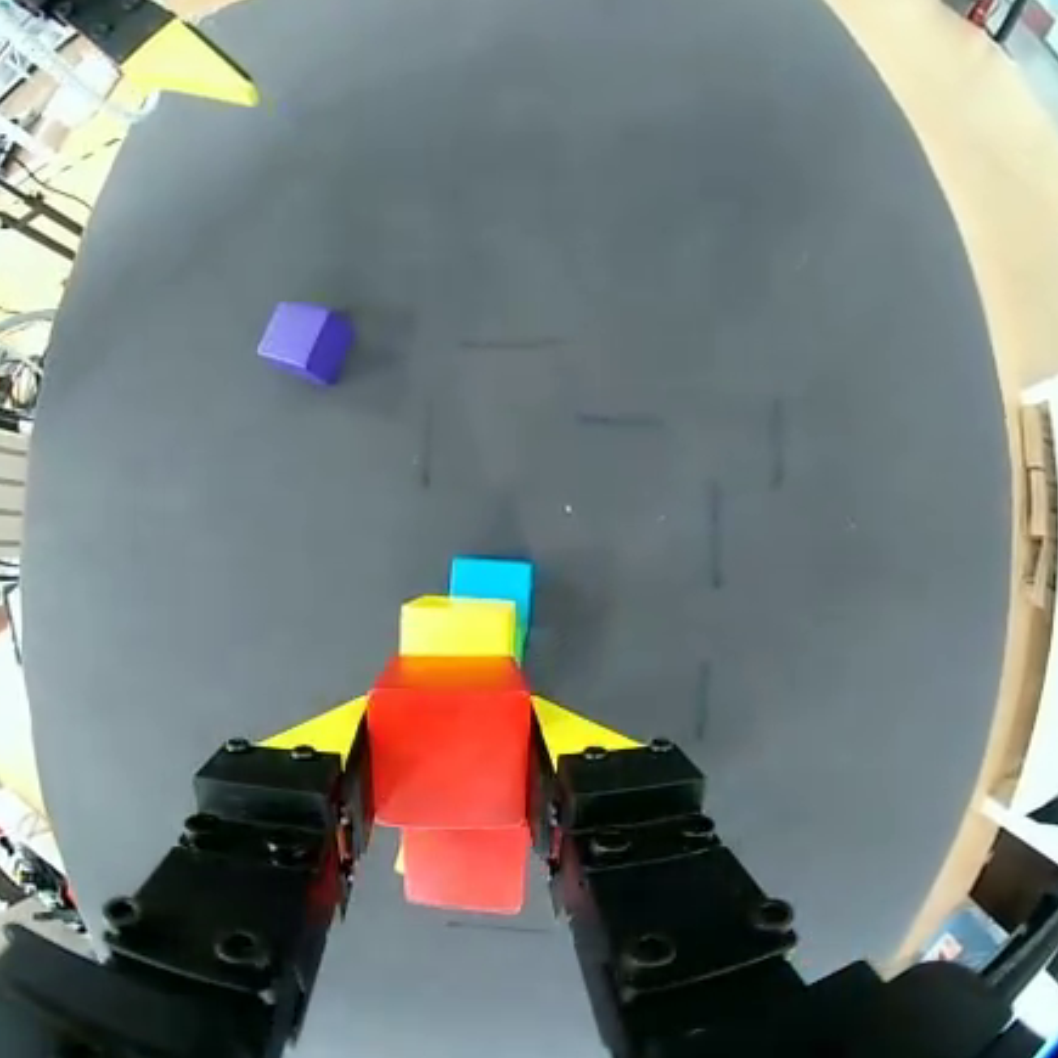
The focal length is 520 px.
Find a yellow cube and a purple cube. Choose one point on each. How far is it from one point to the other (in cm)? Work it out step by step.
Yellow cube: at (439, 626), depth ≈ 13.8 cm
Purple cube: at (310, 339), depth ≈ 21.6 cm
Gap in the image plane ≈ 12.8 cm
Depth gap = 21.6 − 13.8 = 7.8 cm
Straight-line distance = √(gap in the image plane² + depth gap²) = √(12.8² + 7.8²) = 15.0 cm
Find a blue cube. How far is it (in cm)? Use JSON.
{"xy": [477, 577], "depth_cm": 19.6}
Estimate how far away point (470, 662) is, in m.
0.12
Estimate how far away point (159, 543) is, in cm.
26.1
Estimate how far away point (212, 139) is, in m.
0.28
